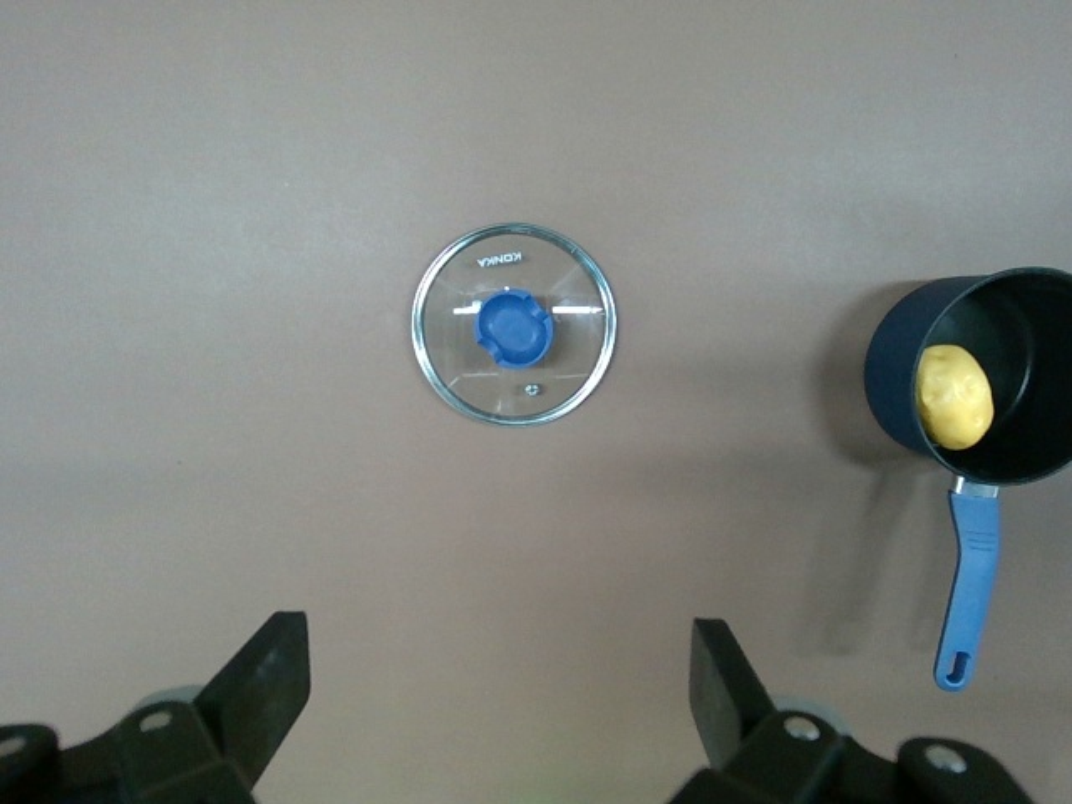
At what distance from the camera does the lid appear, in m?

About 0.51 m.

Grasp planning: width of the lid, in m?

That'd be about 0.17 m.

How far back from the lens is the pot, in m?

About 0.52 m.

